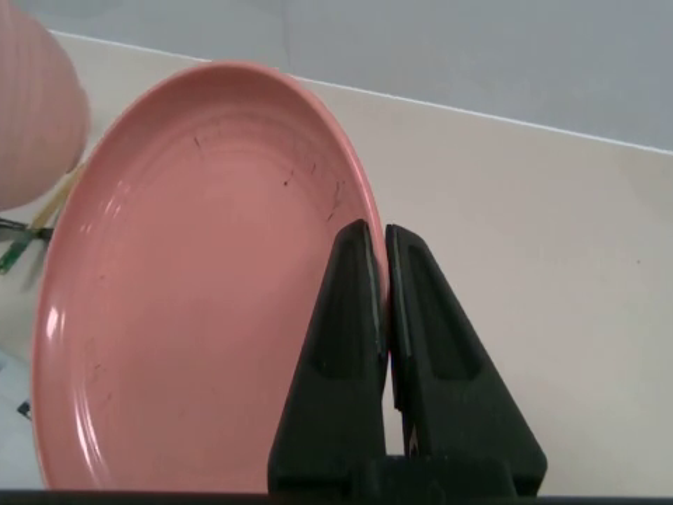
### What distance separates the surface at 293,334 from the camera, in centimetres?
Around 15.5 cm

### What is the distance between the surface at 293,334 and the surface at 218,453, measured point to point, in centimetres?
Around 5.1 cm

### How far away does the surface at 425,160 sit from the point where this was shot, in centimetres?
Around 64.3 cm

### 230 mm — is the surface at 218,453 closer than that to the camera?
Yes

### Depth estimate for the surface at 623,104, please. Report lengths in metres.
Around 0.591 m

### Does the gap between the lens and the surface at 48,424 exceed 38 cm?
No

